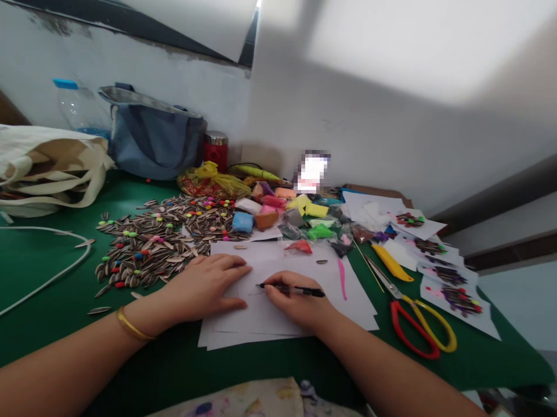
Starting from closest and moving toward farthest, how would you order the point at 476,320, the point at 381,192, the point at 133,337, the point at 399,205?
the point at 133,337 → the point at 476,320 → the point at 399,205 → the point at 381,192

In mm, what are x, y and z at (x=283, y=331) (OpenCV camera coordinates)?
(7, 259, 287)

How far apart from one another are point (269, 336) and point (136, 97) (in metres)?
0.663

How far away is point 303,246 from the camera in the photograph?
410mm

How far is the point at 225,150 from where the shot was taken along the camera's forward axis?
1.638ft

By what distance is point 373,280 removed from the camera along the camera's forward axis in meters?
0.402

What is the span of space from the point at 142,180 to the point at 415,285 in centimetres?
76.2

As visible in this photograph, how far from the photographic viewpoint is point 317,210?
0.519 m

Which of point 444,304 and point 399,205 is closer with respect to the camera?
point 444,304

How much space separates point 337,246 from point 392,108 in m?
0.441

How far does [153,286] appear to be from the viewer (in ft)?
0.978

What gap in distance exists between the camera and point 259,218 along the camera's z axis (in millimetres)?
432

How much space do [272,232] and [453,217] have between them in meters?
0.816

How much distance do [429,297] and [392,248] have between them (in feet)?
0.486

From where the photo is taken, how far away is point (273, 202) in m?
0.464

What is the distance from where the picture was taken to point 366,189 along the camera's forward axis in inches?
26.12

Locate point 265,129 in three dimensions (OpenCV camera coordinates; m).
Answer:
(-0.034, -0.275, 0.491)

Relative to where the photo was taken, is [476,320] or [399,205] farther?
[399,205]

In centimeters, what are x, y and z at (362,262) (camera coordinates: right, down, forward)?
(19.9, 17.0, 43.4)

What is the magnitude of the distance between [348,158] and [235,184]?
1.175 feet

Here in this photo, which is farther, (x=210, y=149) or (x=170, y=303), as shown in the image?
(x=210, y=149)

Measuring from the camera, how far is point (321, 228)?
43.7cm

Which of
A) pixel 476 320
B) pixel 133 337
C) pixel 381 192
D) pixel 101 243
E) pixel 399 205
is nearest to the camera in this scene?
pixel 133 337
